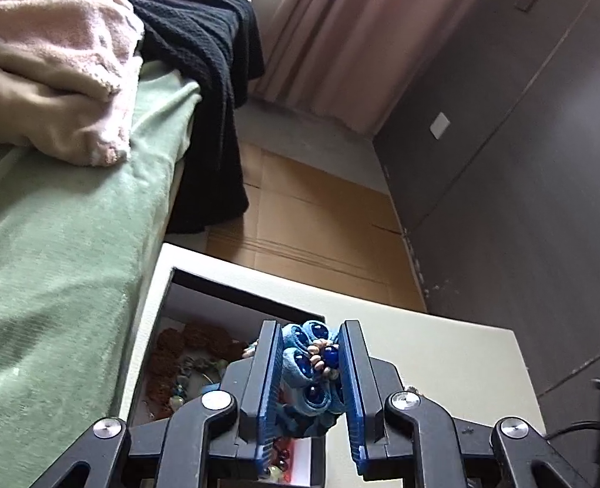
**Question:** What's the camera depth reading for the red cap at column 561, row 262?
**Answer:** I can't tell, because I don't see any red cap.

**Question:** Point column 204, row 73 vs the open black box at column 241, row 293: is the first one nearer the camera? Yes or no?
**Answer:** no

